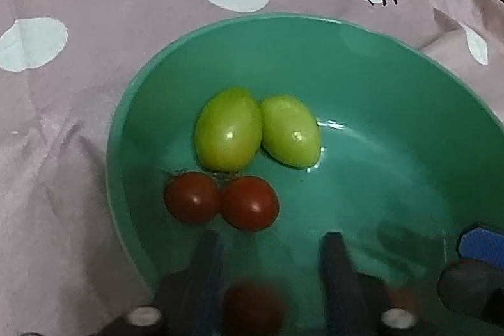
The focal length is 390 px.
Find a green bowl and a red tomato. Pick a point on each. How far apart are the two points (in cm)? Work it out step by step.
Green bowl: pixel (419, 164), depth ≈ 25.6 cm
Red tomato: pixel (248, 199), depth ≈ 20.4 cm
Gap in the image plane ≈ 11.3 cm
Depth gap = 25.6 − 20.4 = 5.2 cm
Total distance = √(gap in the image plane² + depth gap²) = √(11.3² + 5.2²) = 12.4 cm
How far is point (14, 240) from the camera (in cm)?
16.6
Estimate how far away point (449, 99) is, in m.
0.23
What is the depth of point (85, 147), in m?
0.19
